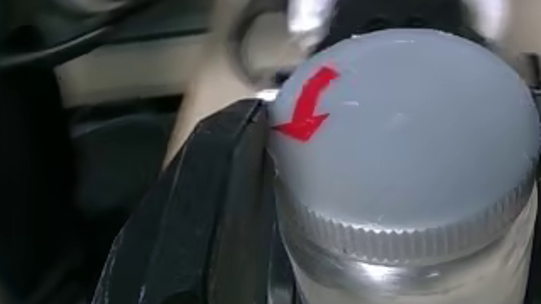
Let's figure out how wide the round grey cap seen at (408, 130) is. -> roughly 4.8 centimetres
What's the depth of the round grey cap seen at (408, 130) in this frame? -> roughly 11.9 centimetres
